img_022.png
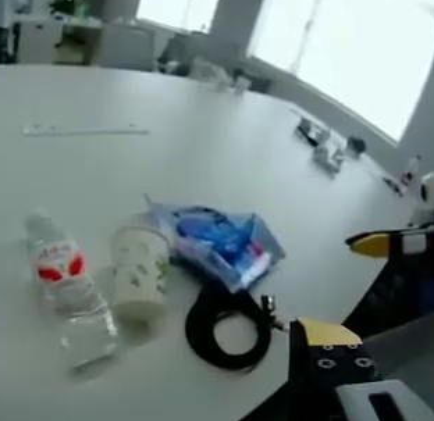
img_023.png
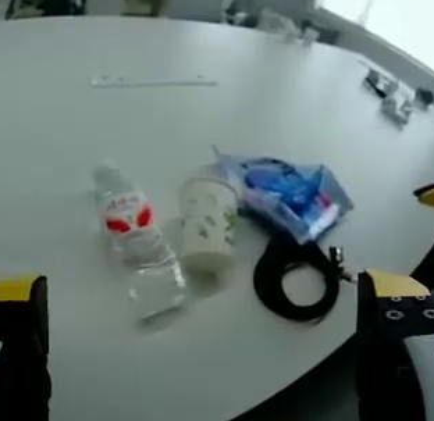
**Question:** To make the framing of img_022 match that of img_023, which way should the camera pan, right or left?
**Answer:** Left

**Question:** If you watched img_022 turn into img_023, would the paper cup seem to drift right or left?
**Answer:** Right

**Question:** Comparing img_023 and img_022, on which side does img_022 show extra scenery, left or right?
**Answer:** Right

